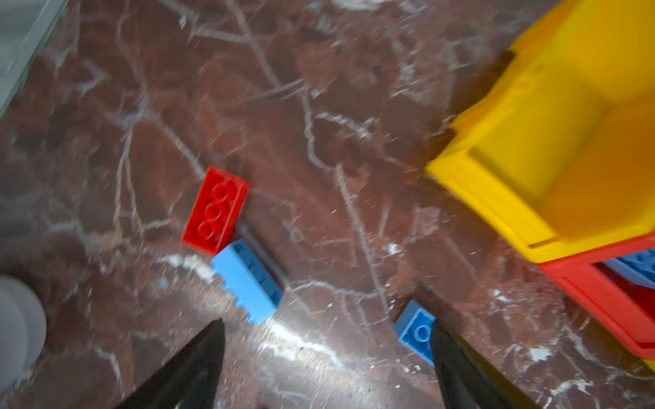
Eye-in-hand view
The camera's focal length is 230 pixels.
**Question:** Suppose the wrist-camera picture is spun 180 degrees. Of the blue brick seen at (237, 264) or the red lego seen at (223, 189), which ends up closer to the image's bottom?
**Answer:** the red lego

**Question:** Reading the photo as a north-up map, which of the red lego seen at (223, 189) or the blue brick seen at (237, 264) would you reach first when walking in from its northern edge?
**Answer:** the red lego

